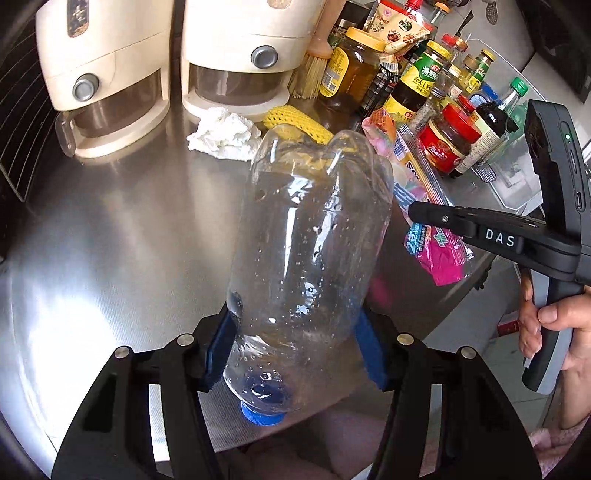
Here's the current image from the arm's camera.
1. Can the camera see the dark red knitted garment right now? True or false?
false
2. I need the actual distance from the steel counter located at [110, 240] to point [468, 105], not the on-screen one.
It's about 578 millimetres.
